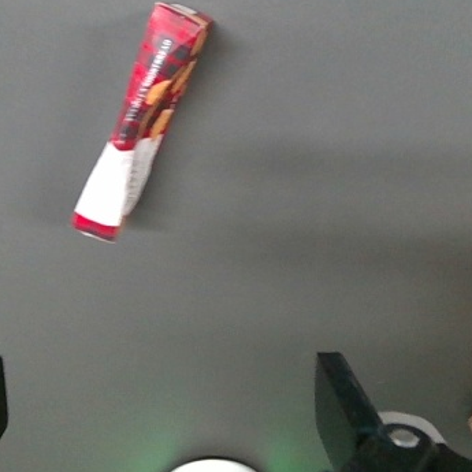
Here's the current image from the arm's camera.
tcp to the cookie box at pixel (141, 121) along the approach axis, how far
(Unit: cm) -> Roughly 28.7 centimetres.
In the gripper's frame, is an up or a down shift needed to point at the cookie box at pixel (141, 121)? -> Up.
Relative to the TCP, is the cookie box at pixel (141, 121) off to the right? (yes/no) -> no
